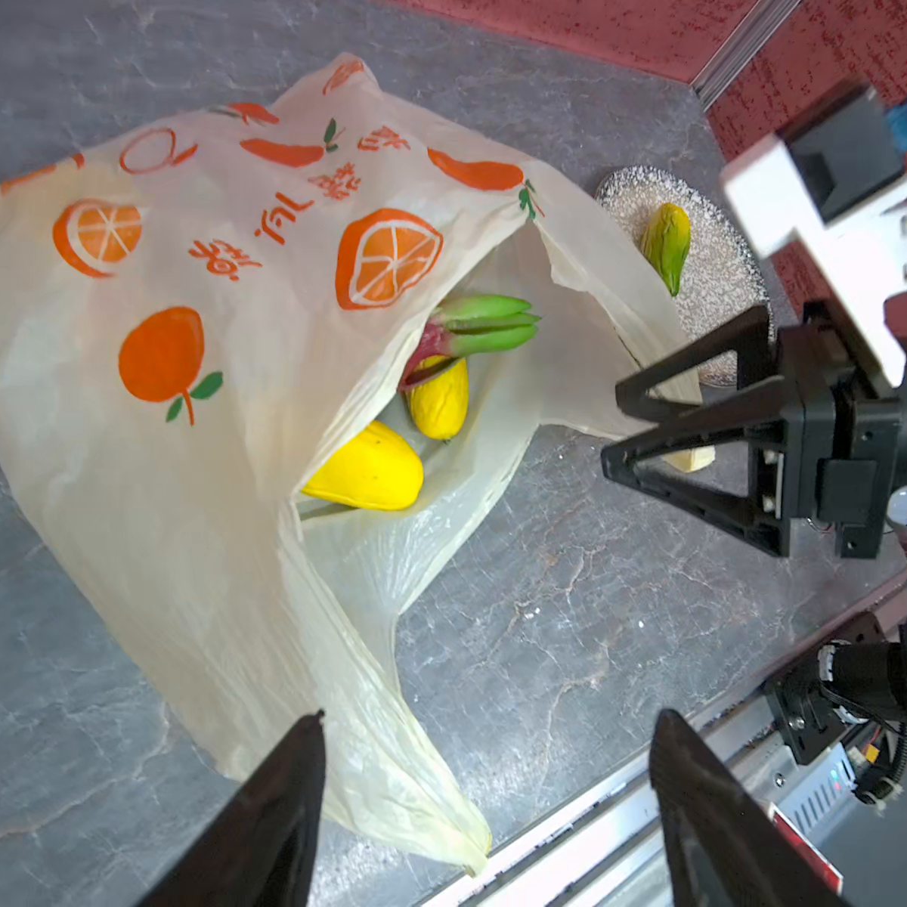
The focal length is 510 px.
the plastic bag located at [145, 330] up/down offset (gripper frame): up by 35 mm
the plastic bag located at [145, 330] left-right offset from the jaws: left by 141 mm
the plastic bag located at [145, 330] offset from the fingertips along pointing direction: 146 mm
